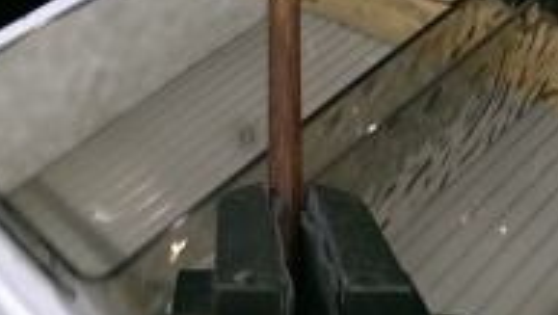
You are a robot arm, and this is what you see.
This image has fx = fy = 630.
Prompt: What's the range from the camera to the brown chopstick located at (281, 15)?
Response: Roughly 11.9 cm from the viewpoint.

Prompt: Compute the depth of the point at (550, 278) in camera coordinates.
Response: It's about 26.4 cm away.

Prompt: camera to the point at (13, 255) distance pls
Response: 29.9 cm from the camera.

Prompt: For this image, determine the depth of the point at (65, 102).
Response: 33.4 cm from the camera.

